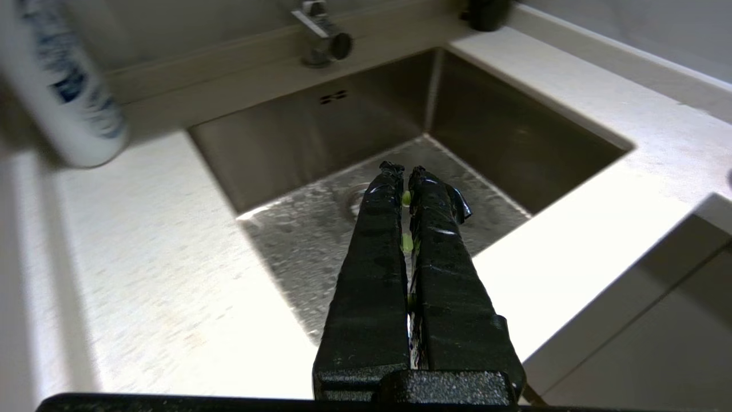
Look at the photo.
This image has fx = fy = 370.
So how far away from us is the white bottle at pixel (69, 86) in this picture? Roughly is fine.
About 39 cm from the camera.
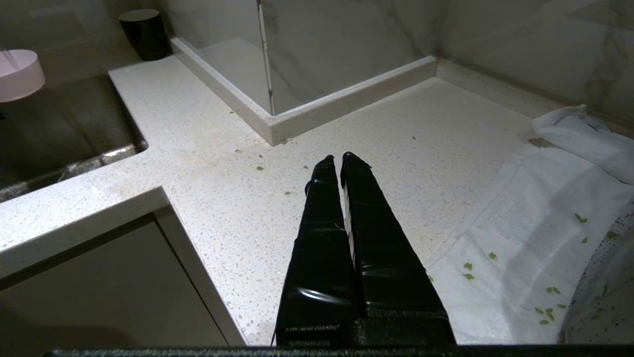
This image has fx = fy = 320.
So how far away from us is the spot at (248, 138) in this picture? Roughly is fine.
About 54 cm from the camera.
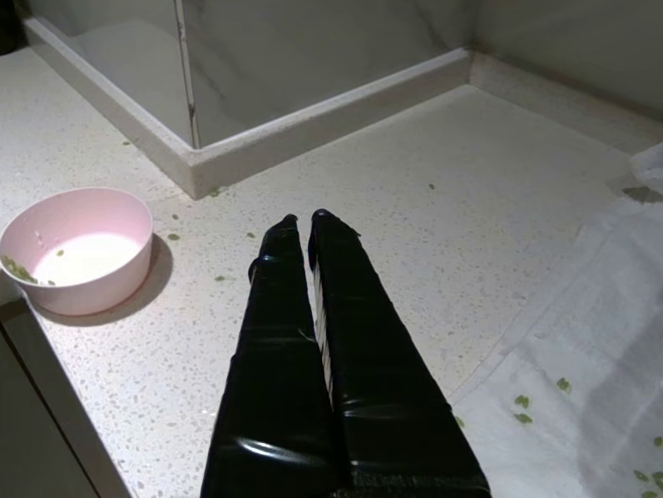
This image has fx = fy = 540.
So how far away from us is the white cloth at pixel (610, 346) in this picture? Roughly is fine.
About 41 cm from the camera.
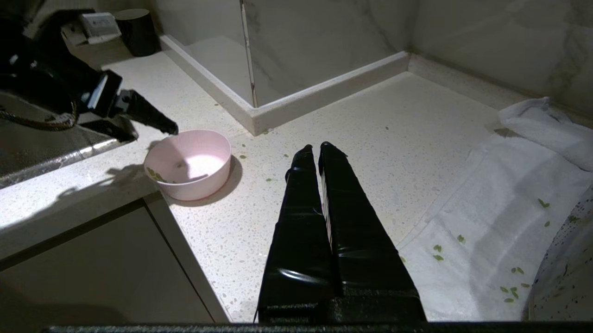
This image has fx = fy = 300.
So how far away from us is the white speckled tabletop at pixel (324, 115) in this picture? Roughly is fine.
About 57 cm from the camera.
